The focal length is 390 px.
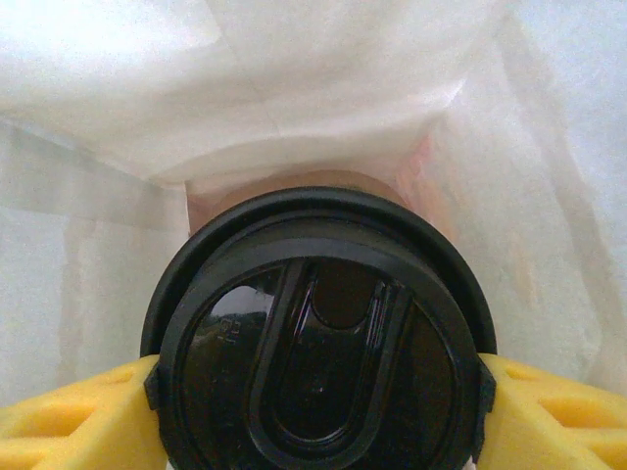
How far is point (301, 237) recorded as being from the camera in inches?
2.92

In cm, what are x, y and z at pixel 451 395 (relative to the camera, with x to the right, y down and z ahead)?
(2.8, 3.3, 7.9)

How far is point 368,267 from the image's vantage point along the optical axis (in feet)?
0.247

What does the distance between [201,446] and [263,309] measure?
3.1 cm

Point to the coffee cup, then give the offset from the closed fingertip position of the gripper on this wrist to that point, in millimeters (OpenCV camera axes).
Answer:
(318, 324), offset (-1, -16, -13)

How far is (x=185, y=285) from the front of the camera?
90 millimetres

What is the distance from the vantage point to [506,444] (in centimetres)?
7.1

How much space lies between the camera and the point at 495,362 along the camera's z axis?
84 millimetres

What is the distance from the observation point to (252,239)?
0.080 meters

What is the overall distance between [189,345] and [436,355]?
1.98 inches

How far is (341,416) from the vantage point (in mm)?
80

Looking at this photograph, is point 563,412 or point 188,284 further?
point 188,284

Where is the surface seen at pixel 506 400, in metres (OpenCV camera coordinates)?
(0.036, 0.031, 0.071)

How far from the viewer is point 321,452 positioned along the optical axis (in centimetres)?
7.8

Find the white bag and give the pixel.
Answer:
(295, 98)

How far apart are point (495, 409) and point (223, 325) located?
57 mm
